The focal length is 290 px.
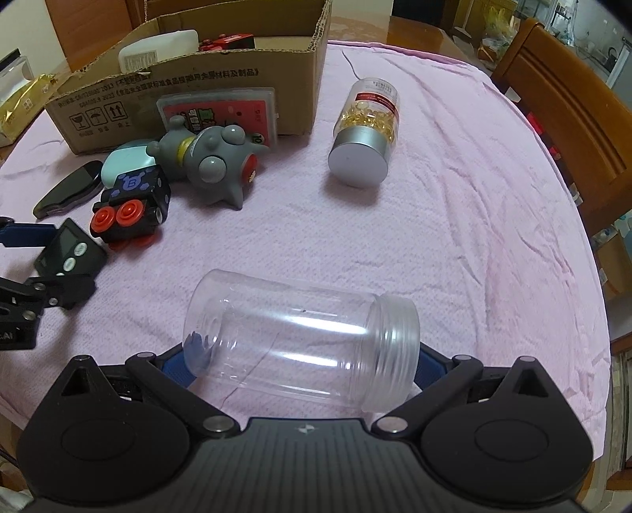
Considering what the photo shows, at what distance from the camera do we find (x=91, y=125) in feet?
0.61

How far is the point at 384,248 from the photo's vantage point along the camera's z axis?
0.575 ft

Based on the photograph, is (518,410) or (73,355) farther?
(73,355)

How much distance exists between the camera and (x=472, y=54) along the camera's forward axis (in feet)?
7.06

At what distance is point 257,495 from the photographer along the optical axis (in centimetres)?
3.7

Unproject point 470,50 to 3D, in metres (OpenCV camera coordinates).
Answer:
(1.844, -2.476, 2.196)

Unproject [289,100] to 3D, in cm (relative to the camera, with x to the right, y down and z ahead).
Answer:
(-1.1, -11.7, 17.8)

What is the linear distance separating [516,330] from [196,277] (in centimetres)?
20.1

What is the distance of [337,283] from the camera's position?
0.542 feet

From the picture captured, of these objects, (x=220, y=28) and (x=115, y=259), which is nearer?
(x=115, y=259)

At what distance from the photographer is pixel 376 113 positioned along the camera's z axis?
0.579 feet

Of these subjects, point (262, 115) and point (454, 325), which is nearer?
point (454, 325)

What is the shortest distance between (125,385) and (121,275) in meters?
0.11

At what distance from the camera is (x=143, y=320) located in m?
0.15

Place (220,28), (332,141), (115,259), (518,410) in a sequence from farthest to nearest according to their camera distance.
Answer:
1. (220,28)
2. (332,141)
3. (115,259)
4. (518,410)

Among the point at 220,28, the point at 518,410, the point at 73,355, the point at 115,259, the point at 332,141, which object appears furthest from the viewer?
the point at 220,28

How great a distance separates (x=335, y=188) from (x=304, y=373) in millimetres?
130

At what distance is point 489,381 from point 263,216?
15.5 cm

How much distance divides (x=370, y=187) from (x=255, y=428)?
0.580 ft

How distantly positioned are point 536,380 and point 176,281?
0.18m

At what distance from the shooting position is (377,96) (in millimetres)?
181

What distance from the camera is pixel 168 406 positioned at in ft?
0.20

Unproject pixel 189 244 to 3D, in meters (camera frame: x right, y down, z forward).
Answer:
(-0.073, -0.017, 0.174)
